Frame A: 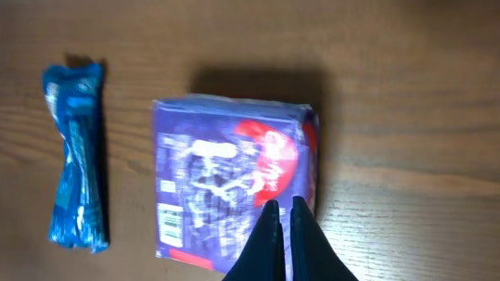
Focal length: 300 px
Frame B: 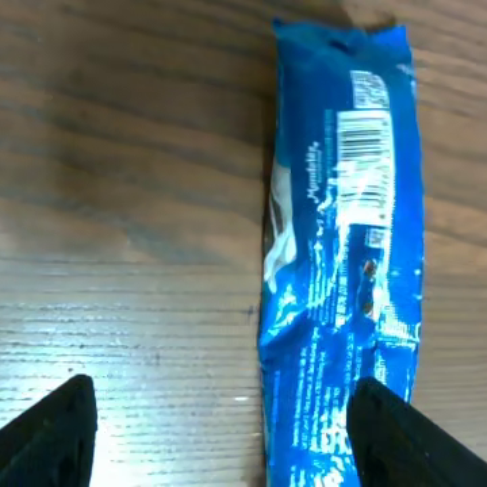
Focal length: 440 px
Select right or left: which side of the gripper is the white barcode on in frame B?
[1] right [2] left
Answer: [1]
